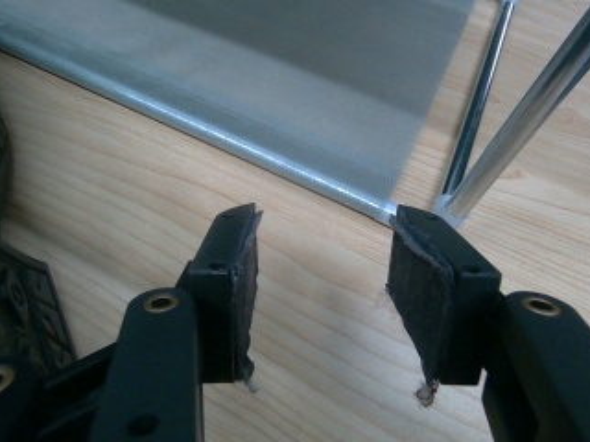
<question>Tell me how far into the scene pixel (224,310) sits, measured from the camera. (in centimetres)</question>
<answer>7.5 cm</answer>
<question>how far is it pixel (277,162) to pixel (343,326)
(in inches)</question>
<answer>3.4 in</answer>
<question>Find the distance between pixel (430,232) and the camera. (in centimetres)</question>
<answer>9.0 cm</answer>
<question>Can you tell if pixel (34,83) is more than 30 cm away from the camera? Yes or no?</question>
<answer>No</answer>
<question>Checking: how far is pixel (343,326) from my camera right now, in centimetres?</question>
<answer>17.1 cm</answer>
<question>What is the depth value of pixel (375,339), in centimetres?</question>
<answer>16.9 cm</answer>
